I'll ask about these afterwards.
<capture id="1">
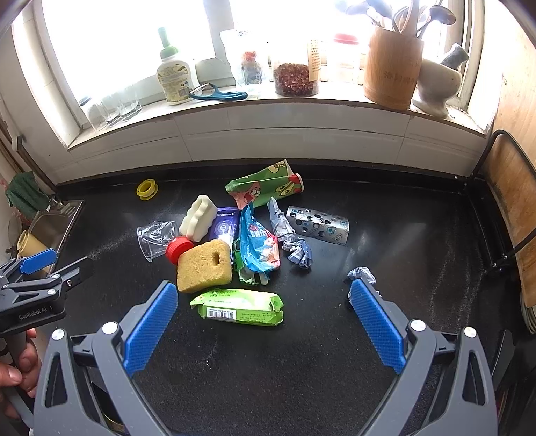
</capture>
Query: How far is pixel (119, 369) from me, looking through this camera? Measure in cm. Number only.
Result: 4.4
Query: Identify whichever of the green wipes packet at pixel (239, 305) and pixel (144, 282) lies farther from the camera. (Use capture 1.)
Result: pixel (144, 282)
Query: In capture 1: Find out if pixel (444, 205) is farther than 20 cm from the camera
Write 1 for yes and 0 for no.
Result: 1
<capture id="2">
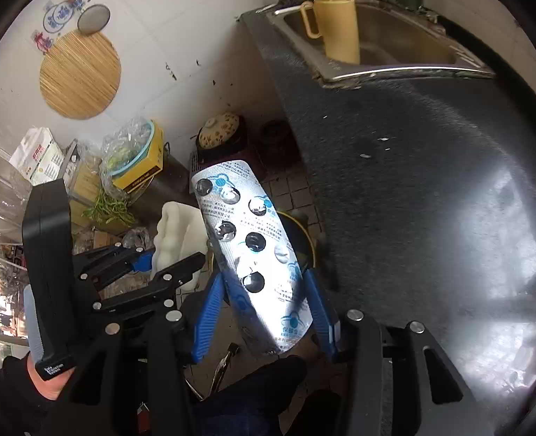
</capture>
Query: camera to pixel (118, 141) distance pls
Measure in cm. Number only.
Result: 74.2
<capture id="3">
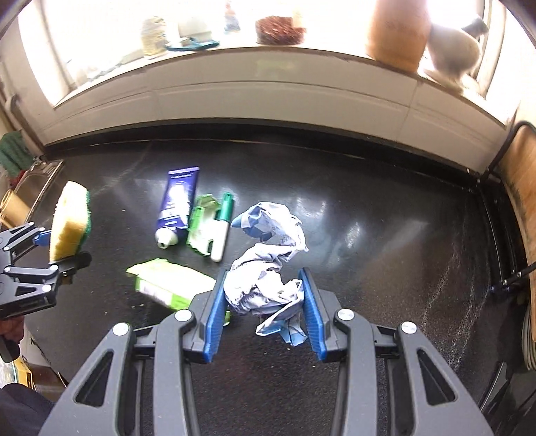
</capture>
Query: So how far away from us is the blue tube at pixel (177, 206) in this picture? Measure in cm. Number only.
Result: 29.2
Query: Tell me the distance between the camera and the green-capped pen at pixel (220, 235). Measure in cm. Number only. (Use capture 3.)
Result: 26.2
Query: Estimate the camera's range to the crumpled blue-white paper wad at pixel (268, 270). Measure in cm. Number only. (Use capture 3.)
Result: 10.9
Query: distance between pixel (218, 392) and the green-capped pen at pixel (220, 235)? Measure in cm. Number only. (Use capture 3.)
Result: 19.1
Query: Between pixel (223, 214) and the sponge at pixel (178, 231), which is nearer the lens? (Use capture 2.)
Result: pixel (223, 214)
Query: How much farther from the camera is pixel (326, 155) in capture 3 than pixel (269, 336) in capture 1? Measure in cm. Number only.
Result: 6.7
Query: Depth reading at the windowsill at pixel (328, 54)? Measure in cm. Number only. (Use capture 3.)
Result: 22.1
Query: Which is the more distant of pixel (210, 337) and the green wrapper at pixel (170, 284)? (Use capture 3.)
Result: green wrapper at pixel (170, 284)
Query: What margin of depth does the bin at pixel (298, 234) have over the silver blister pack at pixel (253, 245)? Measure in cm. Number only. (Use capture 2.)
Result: 35.8
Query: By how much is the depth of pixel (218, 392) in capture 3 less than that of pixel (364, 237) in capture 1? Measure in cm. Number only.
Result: 17.7
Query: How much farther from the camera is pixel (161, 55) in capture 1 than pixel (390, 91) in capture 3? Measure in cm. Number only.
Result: 4.5
